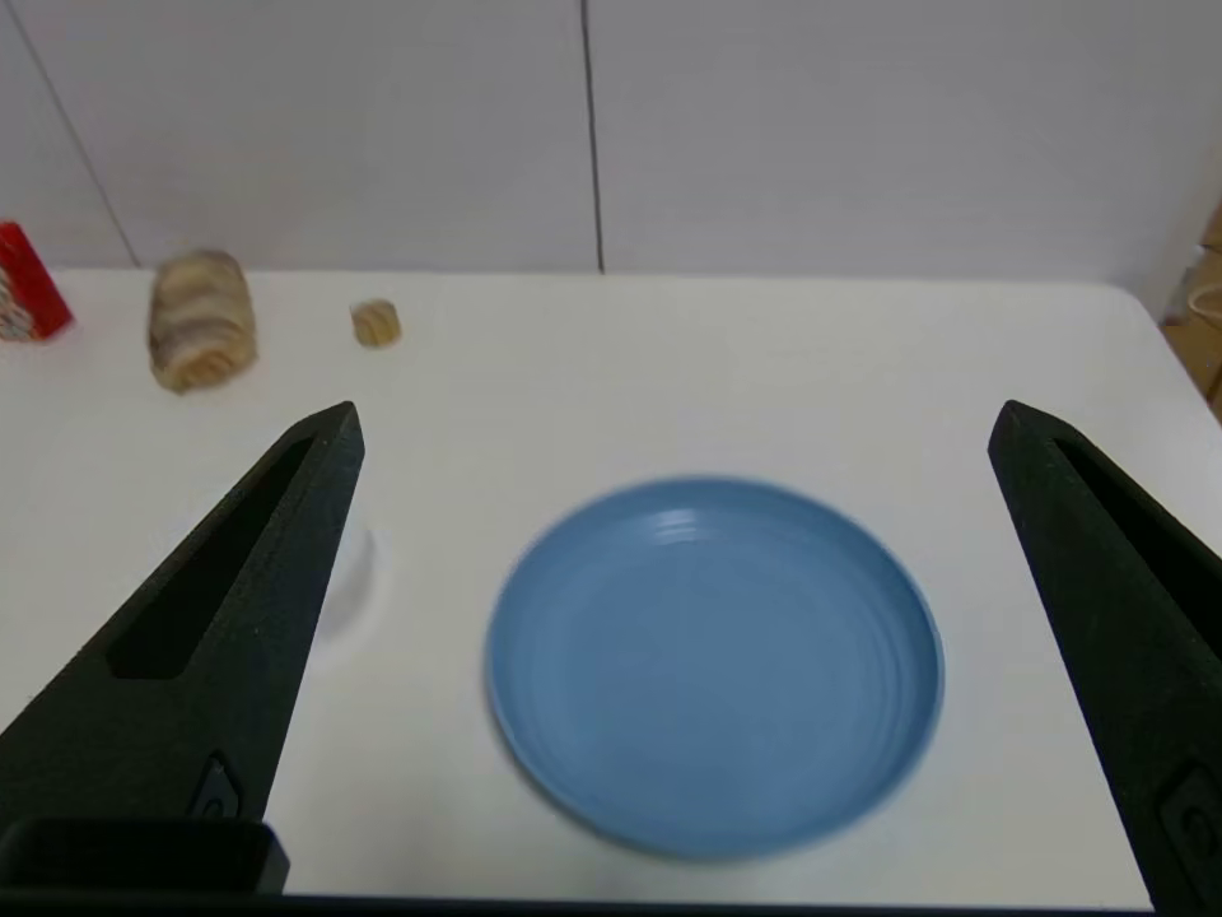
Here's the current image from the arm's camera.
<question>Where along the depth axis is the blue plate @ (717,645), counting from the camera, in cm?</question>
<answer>Around 39.7 cm.</answer>
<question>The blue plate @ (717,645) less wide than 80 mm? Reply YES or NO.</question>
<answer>NO.</answer>
